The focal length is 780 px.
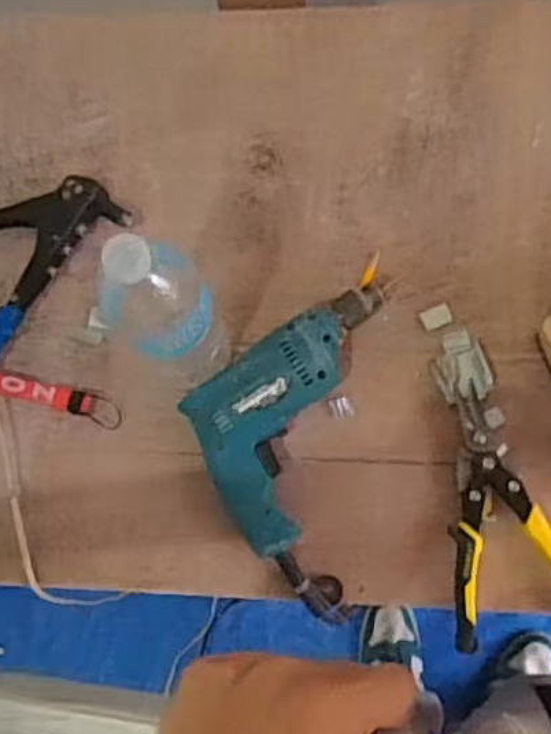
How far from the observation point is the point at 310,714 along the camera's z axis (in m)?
0.260

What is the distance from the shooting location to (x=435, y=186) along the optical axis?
2.536ft

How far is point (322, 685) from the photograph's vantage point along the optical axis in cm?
26.6

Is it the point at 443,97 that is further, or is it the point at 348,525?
the point at 443,97

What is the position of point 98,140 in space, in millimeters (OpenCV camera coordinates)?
(-178, -225, 814)

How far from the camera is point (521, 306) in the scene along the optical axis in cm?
73.5

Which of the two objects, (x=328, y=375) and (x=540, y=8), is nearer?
(x=328, y=375)

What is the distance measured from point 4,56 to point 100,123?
0.423ft

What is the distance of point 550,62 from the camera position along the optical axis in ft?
2.542

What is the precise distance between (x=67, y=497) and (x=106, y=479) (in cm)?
4.0

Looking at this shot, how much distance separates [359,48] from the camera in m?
0.813

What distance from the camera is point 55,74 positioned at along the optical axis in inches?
32.93

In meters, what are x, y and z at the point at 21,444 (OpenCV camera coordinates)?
(-0.245, 0.076, 0.750)

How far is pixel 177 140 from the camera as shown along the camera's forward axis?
2.645ft

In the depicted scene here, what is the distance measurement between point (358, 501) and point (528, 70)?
445 mm

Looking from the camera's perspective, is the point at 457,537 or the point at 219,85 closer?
the point at 457,537

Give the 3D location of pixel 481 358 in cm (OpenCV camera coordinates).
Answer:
(19.1, -0.7, 72.0)

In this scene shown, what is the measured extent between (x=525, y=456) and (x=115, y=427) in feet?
1.289

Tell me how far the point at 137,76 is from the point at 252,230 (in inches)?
8.22

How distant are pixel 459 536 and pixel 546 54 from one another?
46.9 cm

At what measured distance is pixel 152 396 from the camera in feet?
2.461
